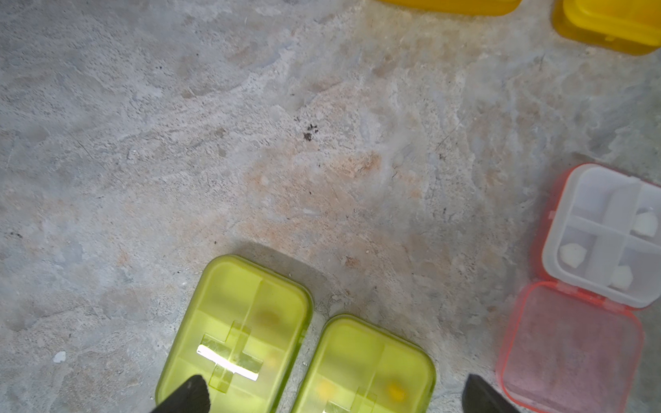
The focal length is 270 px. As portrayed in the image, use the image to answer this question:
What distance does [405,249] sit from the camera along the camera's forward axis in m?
0.178

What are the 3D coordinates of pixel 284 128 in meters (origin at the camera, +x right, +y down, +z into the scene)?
(-0.032, -0.049, 0.193)

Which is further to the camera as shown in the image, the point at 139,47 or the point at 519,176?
the point at 139,47

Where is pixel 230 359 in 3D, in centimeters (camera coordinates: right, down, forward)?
(-5.8, 8.4, 15.3)

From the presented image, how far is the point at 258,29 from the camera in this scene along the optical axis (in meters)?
0.204

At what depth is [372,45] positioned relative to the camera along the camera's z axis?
19.8 centimetres

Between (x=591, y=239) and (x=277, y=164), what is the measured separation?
0.659 ft

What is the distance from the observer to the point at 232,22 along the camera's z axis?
0.673ft

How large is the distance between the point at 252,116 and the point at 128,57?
0.099 metres

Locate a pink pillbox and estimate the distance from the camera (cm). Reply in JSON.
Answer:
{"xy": [615, 234], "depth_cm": 15.8}

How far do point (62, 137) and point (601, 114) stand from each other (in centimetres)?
36.9

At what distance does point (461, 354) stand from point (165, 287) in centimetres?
19.9

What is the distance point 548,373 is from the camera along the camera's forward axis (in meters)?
0.165

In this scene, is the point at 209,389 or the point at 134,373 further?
the point at 134,373

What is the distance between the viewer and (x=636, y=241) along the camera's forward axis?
159mm

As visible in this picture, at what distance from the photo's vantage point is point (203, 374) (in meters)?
0.153

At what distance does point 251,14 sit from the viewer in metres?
0.206

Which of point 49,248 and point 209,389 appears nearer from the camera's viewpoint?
point 209,389
